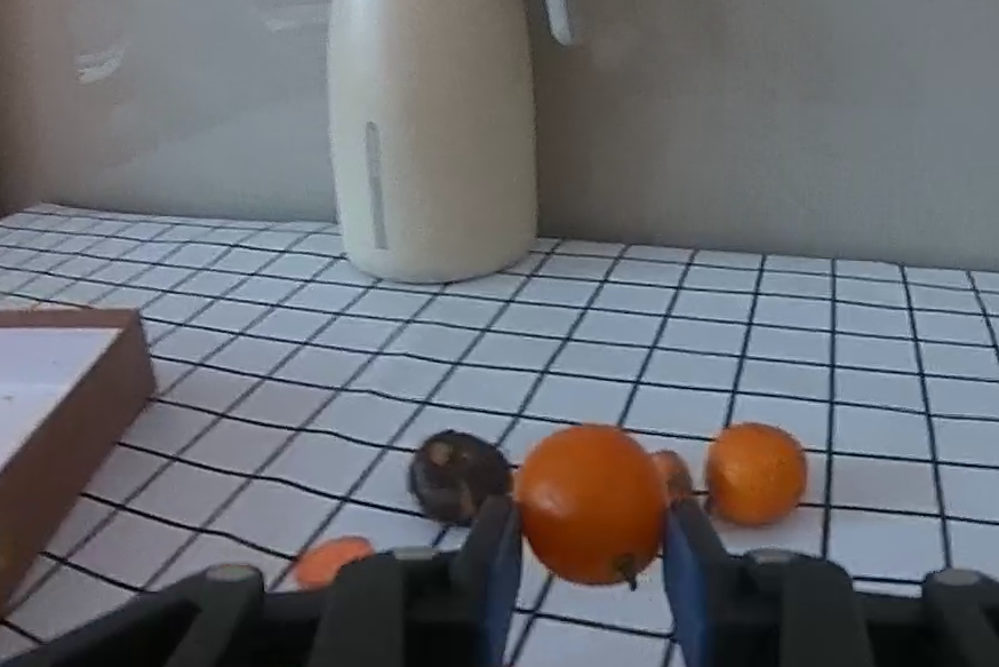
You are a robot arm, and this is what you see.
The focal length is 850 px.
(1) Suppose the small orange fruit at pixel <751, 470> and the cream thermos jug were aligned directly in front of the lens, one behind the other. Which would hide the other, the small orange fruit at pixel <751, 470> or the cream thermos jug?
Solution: The small orange fruit.
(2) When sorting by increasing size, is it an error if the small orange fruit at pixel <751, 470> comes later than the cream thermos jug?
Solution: Yes.
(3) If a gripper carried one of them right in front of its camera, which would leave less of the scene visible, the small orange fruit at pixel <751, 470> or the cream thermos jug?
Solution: The cream thermos jug.
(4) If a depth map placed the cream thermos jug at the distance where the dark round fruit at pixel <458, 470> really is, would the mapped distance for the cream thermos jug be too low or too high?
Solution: Too low.
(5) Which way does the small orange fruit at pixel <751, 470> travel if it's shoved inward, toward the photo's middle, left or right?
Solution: Left.
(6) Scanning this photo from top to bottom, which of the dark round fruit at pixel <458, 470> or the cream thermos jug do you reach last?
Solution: The dark round fruit.
